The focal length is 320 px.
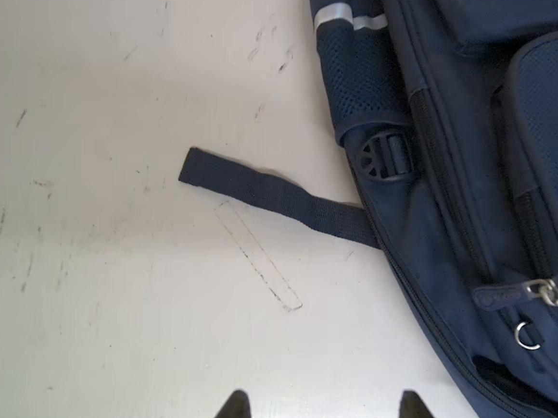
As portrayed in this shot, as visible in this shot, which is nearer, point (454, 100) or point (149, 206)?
point (454, 100)

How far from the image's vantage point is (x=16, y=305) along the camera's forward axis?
230mm

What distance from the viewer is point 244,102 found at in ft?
0.836

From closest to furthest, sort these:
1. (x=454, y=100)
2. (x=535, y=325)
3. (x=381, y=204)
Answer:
(x=535, y=325), (x=454, y=100), (x=381, y=204)

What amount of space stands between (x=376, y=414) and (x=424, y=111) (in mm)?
195

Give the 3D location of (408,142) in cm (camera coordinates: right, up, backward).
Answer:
(8.5, 4.0, -20.2)

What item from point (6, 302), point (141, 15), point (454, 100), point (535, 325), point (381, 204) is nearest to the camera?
point (535, 325)

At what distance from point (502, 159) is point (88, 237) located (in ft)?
0.852

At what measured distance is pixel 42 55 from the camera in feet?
0.855

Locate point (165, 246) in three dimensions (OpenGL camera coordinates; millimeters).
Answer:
(-76, -25, -236)

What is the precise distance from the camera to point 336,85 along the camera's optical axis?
0.212 metres

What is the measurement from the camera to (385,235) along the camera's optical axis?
0.649 ft

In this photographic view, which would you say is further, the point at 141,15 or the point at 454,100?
the point at 141,15

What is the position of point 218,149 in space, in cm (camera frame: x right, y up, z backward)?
(-4.2, 4.0, -24.8)

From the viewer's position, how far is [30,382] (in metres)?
0.222

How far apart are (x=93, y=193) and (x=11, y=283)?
0.071 metres

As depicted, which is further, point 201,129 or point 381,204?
point 201,129

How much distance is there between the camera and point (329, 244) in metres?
0.236

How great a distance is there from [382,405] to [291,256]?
11.9 centimetres

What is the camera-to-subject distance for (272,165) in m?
0.246

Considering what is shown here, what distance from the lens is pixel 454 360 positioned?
0.173 metres

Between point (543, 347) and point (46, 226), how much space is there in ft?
1.001

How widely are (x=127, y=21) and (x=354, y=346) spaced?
280 millimetres
